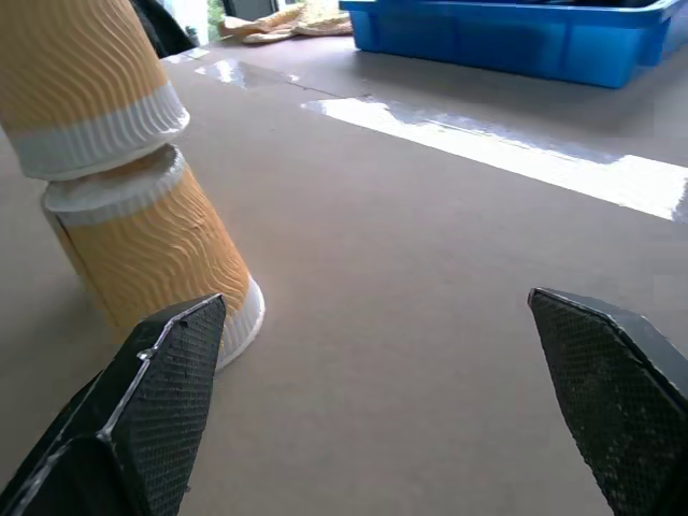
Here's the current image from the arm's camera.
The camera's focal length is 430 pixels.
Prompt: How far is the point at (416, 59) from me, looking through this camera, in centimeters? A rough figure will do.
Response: 48 centimeters.

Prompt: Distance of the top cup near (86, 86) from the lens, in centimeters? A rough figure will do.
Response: 13 centimeters.

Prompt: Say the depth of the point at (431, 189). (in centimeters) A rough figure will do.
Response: 27 centimeters.

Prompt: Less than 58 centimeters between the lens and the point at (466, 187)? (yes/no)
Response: Yes.

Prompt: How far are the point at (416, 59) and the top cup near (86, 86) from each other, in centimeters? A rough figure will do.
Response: 43 centimeters.

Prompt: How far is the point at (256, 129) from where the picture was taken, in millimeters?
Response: 399 millimeters.

